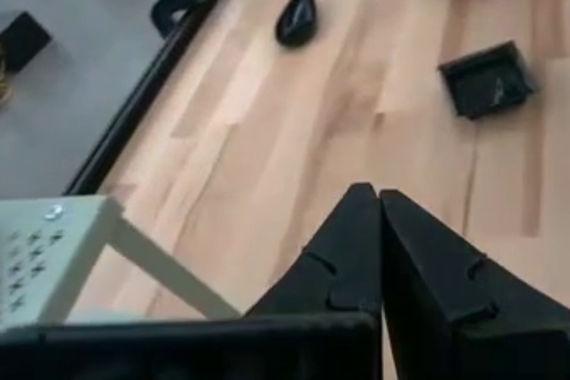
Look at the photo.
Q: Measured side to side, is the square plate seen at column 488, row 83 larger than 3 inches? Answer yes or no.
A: No.
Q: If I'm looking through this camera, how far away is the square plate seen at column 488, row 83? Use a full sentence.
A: The square plate seen at column 488, row 83 lies at roughly 16.1 inches from the camera.
